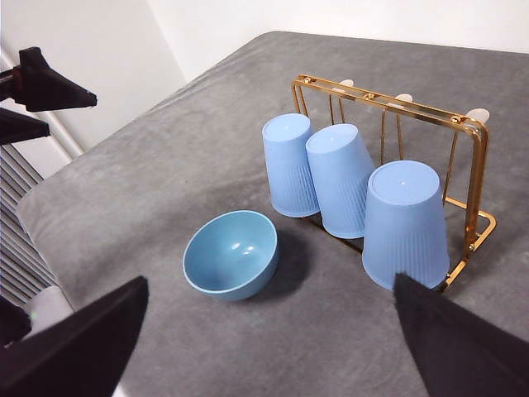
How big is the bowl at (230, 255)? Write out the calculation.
Physical size ≈ 12.1 cm
Edge pixels: (183, 255), (278, 255)
Apparent size = 278 − 183 = 95 px
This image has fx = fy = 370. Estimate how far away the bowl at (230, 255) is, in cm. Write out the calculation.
Depth = focal length × physical size / apparent size = 370 × 12.1 / 95 = 47.1 cm
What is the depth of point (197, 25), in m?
1.326
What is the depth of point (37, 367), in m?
0.073
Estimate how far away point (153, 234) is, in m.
0.593
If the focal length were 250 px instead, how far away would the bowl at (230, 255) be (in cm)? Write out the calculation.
Depth = focal length × physical size / apparent size = 250 × 12.1 / 95 = 31.8 cm
